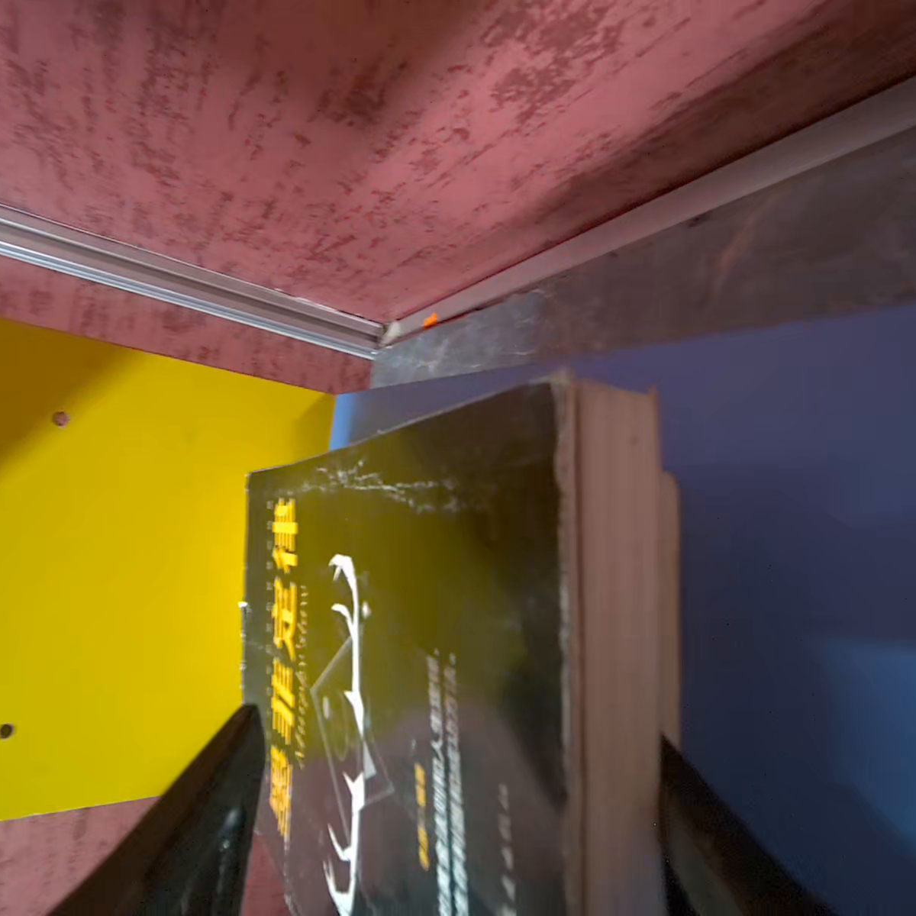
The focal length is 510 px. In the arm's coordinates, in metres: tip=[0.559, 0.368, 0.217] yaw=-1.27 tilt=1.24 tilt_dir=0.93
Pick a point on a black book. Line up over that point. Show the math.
Black book: pixel (464, 618)
Spot straight below the gripper: (426, 738)
Gap right in the picture ~ 0.016 m
Gap up in the picture ~ 0.019 m
Picture right, in the arm's axes = (cos(yaw), sin(yaw)) = (cos(-1.27), sin(-1.27)) = (0.296, -0.955)
Picture up, in the arm's axes = (-sin(yaw), cos(yaw)) = (0.955, 0.296)
Move = gap right * picture right + gap up * picture up = 0.016 * (0.296, -0.955) + 0.019 * (0.955, 0.296) = (0.023, -0.010) m
Target = tip + move = (0.559, 0.368) + (0.023, -0.010) = (0.582, 0.358) m
Distance to move = sqrt(0.023**2 + (-0.010)**2) = 0.025 m
Lined up before moving (within 0.02 m)? 0.025 >= 0.02, so no
